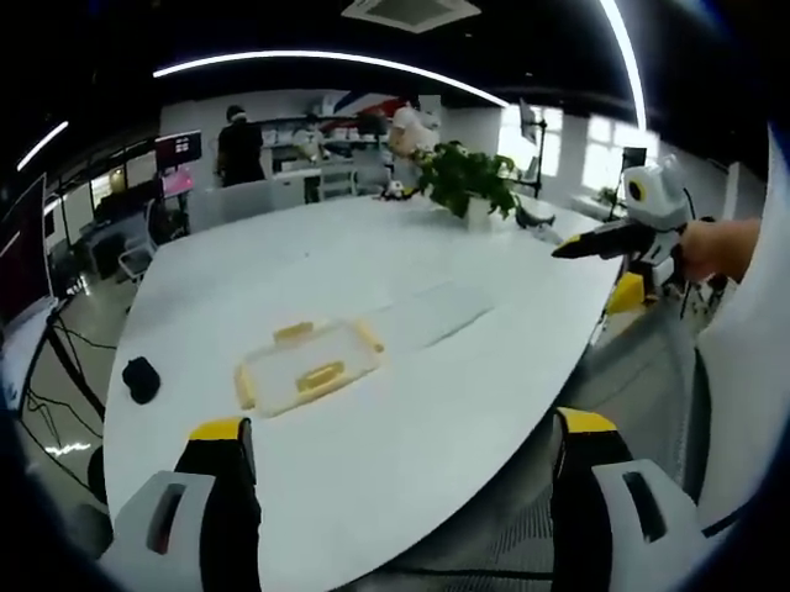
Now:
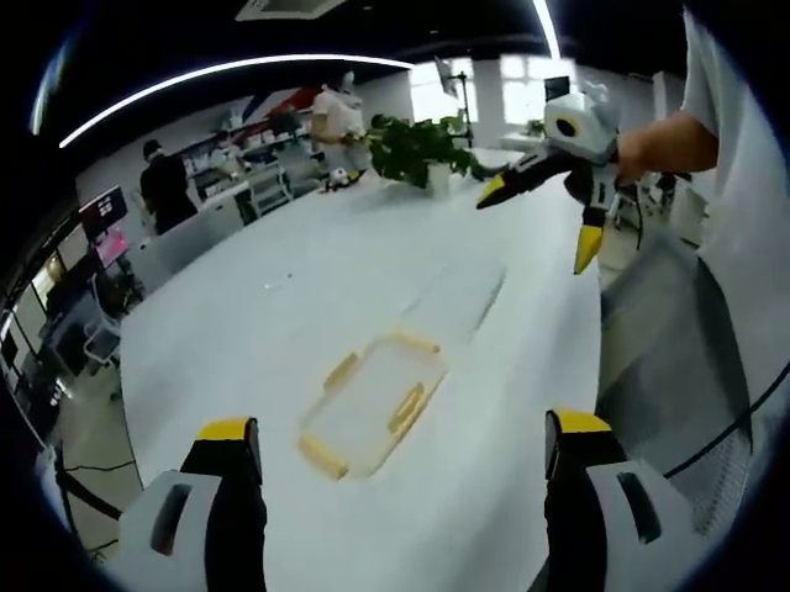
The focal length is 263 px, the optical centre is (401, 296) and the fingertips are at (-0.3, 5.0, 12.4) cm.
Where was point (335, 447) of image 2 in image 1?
[258, 384]
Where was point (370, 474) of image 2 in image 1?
[271, 416]
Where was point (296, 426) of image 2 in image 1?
[242, 358]
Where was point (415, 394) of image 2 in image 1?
[332, 368]
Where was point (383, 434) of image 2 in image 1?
[296, 391]
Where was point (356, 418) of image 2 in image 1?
[285, 371]
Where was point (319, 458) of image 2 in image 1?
[242, 387]
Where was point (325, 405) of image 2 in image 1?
[271, 354]
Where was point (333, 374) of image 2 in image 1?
[285, 330]
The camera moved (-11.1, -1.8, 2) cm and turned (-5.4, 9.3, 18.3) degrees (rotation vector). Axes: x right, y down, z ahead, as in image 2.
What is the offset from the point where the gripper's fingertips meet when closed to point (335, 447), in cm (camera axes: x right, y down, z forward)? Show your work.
In image 1: (258, 384)
Lens distortion: too large to triangulate
Depth ≈ 24.1 cm
Right of the camera ≈ -7.0 cm
Down from the camera ≈ 16.2 cm
From the fingertips = (right, down, depth) - fingertips = (-7.0, 16.2, 24.1) - (-0.3, 5.0, 12.4) = (-6.7, 11.2, 11.7) cm
Would the fingertips close on that exact spot? no
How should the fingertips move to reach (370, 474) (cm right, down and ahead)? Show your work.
In image 1: (271, 416)
Lens distortion: too large to triangulate
Depth ≈ 21.6 cm
Right of the camera ≈ -3.1 cm
Down from the camera ≈ 17.7 cm
From the fingertips = (right, down, depth) - fingertips = (-3.1, 17.7, 21.6) - (-0.3, 5.0, 12.4) = (-2.8, 12.7, 9.2) cm
Would the fingertips close on that exact spot? no
